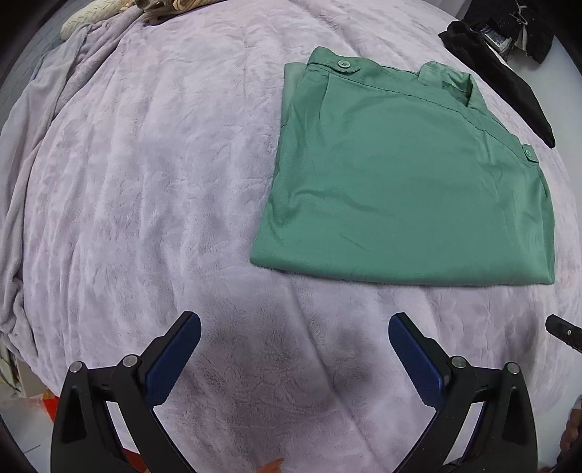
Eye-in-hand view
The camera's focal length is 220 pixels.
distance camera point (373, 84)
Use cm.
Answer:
25.0 cm
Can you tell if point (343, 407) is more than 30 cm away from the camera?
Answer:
no
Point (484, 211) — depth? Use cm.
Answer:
23.2 cm
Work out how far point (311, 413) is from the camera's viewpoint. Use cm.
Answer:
17.2 cm
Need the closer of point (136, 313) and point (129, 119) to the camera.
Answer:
point (136, 313)
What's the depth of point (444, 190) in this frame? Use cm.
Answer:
23.1 cm
